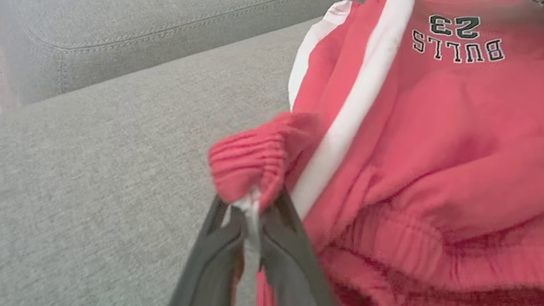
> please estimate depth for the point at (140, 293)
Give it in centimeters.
Around 12.3 centimeters.
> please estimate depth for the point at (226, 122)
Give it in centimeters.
Around 19.7 centimeters.
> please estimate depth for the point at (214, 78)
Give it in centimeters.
Around 24.0 centimeters.
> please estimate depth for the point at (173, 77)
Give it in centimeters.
Around 24.2 centimeters.
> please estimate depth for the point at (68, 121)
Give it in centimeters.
Around 19.9 centimeters.
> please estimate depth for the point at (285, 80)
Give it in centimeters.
Around 23.7 centimeters.
